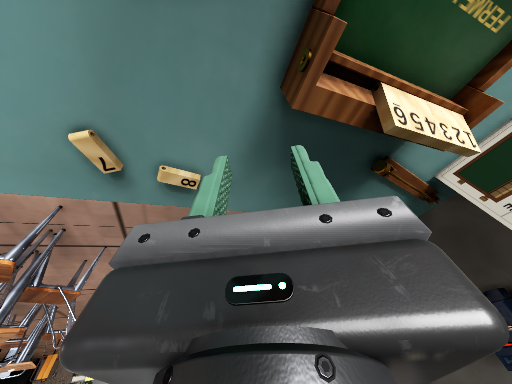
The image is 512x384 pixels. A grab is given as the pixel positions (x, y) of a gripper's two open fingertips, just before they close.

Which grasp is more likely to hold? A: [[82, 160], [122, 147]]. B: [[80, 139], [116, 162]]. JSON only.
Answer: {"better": "A", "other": "too_narrow"}

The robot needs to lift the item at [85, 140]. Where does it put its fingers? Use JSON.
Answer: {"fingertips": [[77, 150], [116, 147]]}

